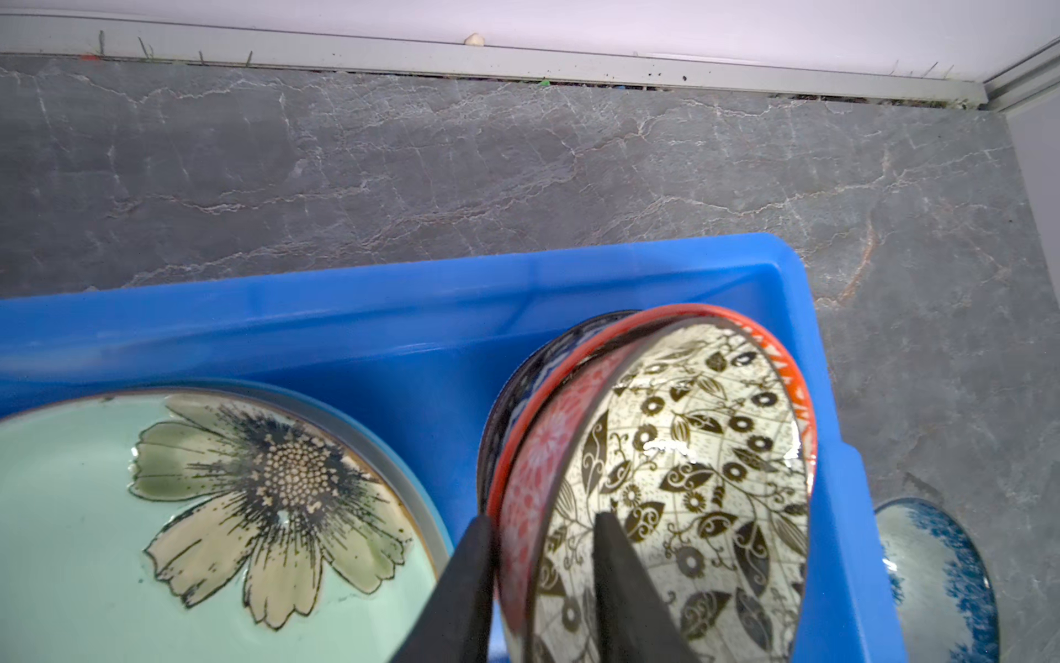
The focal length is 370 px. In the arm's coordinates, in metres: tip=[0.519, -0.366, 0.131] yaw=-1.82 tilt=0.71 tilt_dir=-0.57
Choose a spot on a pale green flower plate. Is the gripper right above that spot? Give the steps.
Pale green flower plate: at (215, 528)
Going straight down, the gripper lands at: (481, 474)
Offset right in the picture ≈ -0.100 m
Offset up in the picture ≈ -0.008 m
Picture right, in the arm's axes = (cos(yaw), sin(yaw)) = (cos(-1.82), sin(-1.82)) = (-0.247, -0.969)
Picture up, in the arm's axes = (-sin(yaw), cos(yaw)) = (0.969, -0.247)
Move = offset right × picture right + offset up × picture up = -0.100 × (-0.247, -0.969) + (-0.008) × (0.969, -0.247) = (0.017, 0.099) m
Target = tip + move = (0.519, -0.366) + (0.017, 0.099) = (0.536, -0.267) m
Length of the move = √(0.017² + 0.099²) = 0.100 m
Lined up (within 0.02 m)? 0.100 ≥ 0.02, so no
